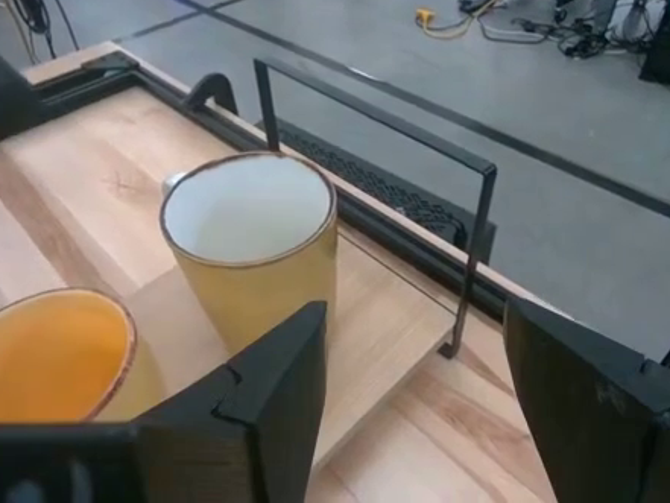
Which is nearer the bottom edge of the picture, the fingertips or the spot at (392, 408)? the spot at (392, 408)
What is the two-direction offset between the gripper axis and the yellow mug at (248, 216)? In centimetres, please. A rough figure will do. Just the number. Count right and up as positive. [-8, -3]
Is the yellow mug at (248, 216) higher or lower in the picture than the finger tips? higher
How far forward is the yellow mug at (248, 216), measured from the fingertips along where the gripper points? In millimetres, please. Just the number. 155
